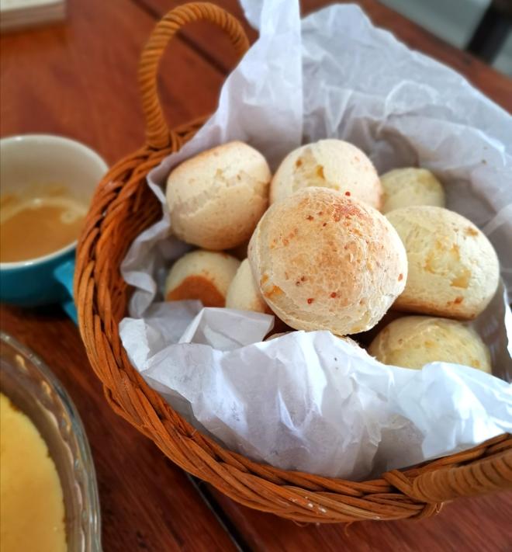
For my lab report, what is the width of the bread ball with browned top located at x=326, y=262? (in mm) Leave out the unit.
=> 60
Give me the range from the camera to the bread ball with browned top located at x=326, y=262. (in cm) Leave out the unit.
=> 28.8
